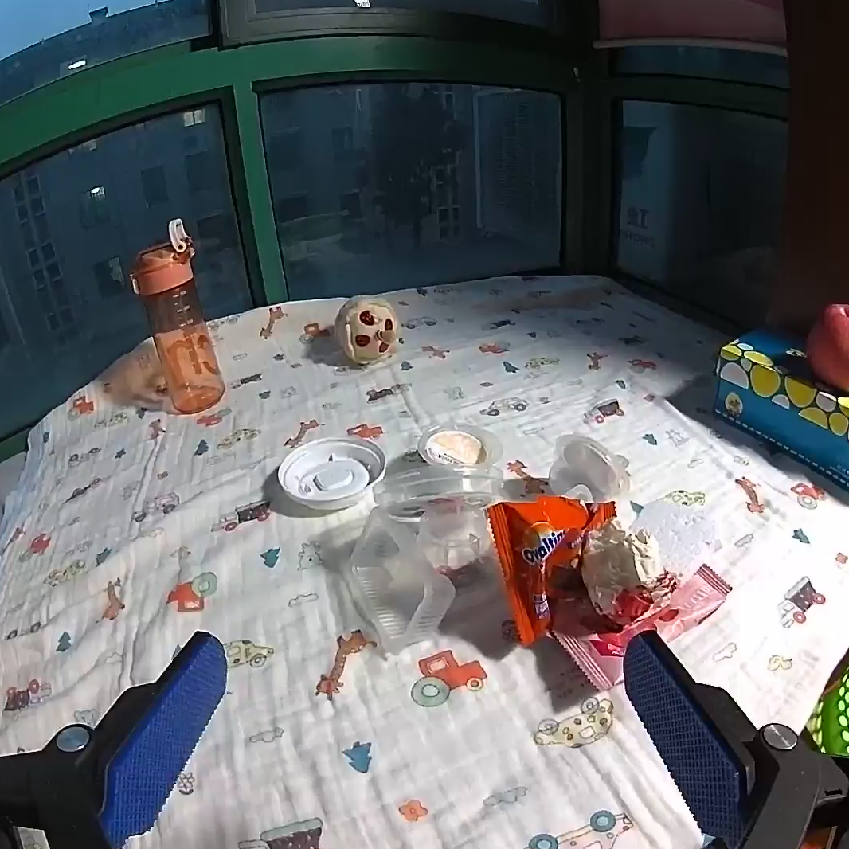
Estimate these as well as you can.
<question>Someone meant to say 'the right one' of the small round toy @ 365,328 and the orange Ovaltine wrapper @ 538,536, as the camera sees them, but said 'the left one' by mistake. Which did they intend, the orange Ovaltine wrapper @ 538,536 or the small round toy @ 365,328?</question>
<answer>the orange Ovaltine wrapper</answer>
<question>Suppose the robot spins its wrist half a turn around the camera's viewing axis. Would the orange Ovaltine wrapper @ 538,536 then appear left or right of the small round toy @ 365,328?</question>
<answer>left</answer>
<question>Would the small round toy @ 365,328 need a longer hook than the orange Ovaltine wrapper @ 538,536 to pull it in to the camera?</question>
<answer>yes</answer>
